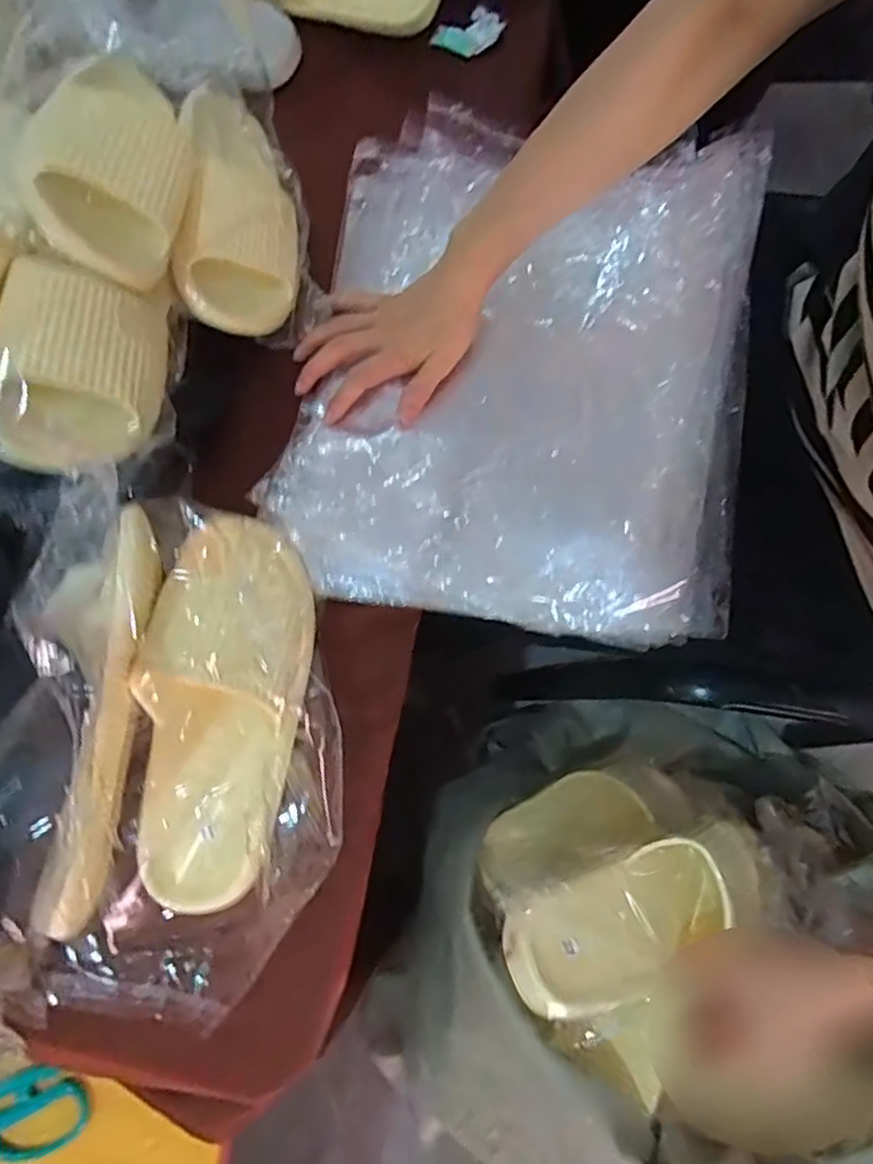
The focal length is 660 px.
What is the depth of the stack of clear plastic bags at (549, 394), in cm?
50.9
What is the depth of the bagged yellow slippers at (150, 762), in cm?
42.9
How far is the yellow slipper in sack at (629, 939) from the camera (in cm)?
44.5
